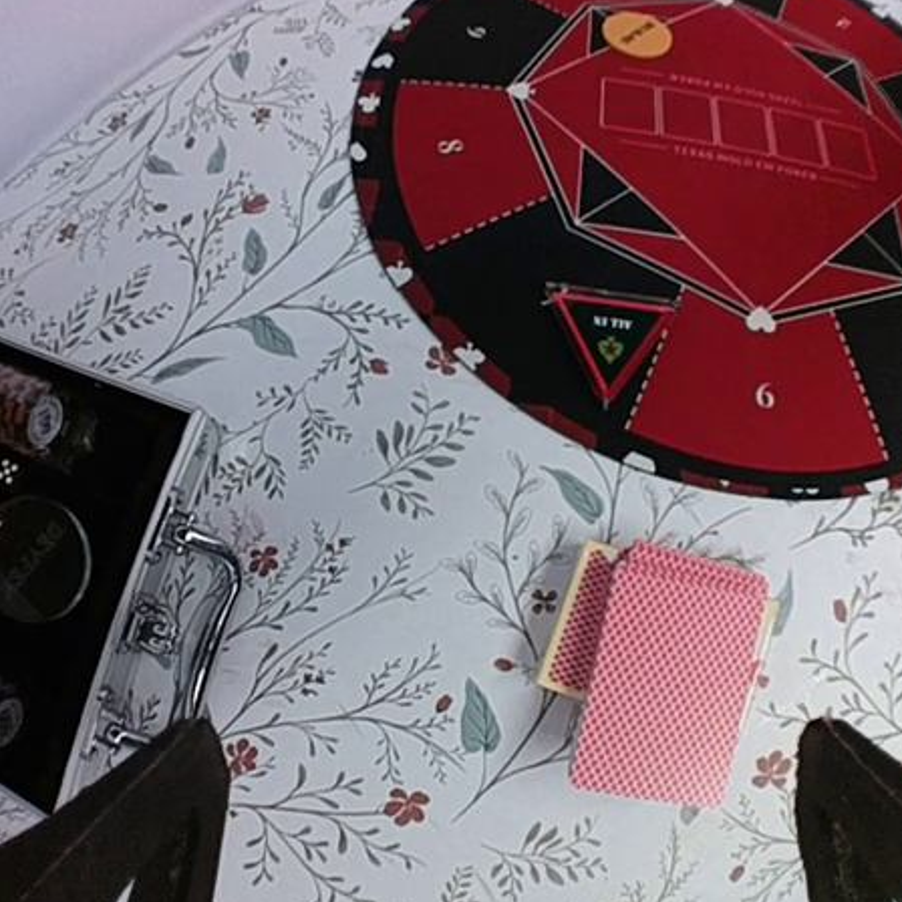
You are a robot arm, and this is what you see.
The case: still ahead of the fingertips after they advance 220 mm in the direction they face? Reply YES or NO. NO
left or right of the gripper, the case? left
